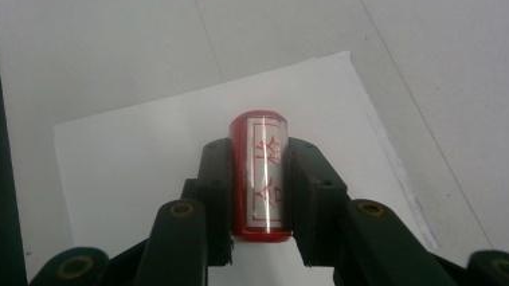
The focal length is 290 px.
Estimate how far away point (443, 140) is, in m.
0.146
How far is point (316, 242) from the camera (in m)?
0.075
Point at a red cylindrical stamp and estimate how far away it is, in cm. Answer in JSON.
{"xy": [258, 128], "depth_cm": 9.5}
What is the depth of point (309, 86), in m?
0.150
